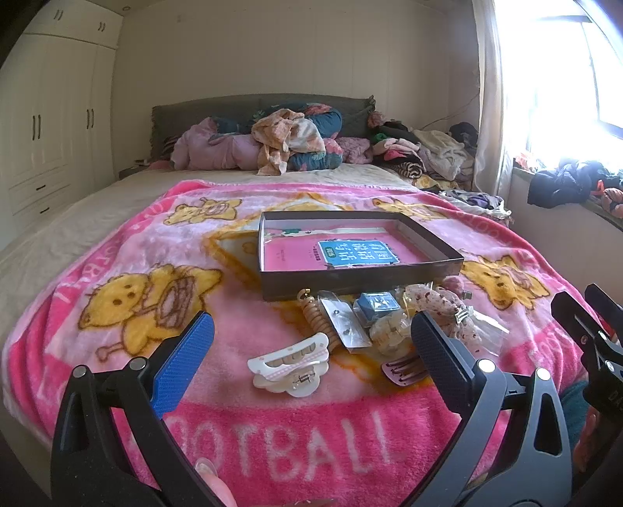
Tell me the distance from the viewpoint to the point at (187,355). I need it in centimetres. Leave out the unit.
8.1
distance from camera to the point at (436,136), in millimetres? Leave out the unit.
1705
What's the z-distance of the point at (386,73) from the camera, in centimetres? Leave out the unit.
191.1
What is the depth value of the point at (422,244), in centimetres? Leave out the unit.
42.8
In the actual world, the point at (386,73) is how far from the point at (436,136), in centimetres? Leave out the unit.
92.2
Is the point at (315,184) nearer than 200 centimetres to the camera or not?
yep
